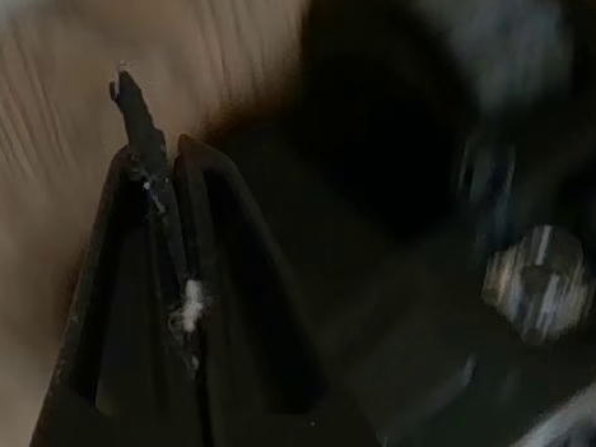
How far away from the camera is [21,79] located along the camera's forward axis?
395 mm

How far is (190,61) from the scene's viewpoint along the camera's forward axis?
47.9 cm

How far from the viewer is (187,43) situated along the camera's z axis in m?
0.463

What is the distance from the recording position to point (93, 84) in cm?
43.5

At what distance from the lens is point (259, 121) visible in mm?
561

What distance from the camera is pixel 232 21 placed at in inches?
18.77

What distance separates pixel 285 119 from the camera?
1.799ft

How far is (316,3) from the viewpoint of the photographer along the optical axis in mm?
513

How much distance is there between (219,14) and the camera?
1.522 ft
